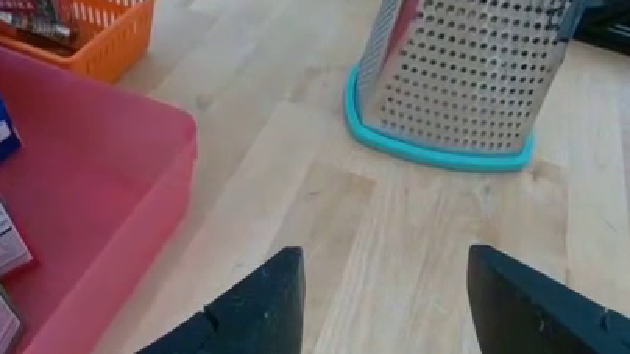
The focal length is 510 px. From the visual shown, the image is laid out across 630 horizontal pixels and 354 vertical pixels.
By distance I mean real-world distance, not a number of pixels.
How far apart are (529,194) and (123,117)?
0.286 metres

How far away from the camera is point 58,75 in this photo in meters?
0.300

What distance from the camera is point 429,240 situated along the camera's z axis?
1.092ft

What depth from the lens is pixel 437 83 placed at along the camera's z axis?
0.343 meters

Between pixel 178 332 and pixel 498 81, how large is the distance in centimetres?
31.5

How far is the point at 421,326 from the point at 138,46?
301 mm

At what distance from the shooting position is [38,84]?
0.309m

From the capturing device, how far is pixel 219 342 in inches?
2.59

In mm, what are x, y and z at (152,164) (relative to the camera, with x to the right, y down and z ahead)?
(-103, -8, 326)

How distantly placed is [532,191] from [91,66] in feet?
1.076

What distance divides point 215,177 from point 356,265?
114 mm

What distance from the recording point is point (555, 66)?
33.2 centimetres

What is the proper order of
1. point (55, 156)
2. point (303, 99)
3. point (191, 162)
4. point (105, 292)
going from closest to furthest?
point (105, 292) → point (191, 162) → point (55, 156) → point (303, 99)

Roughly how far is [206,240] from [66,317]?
109mm

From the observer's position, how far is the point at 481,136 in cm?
36.7

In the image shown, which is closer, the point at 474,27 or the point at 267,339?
the point at 267,339

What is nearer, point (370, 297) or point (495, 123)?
point (370, 297)

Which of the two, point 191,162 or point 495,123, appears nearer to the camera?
point 191,162

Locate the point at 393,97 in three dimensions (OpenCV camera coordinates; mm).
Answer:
(57, -57, 360)

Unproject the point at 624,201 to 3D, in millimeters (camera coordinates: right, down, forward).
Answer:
(239, 19, 377)

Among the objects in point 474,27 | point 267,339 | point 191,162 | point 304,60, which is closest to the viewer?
point 267,339

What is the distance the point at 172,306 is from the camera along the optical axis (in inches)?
11.23

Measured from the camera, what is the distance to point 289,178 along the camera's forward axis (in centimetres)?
35.6
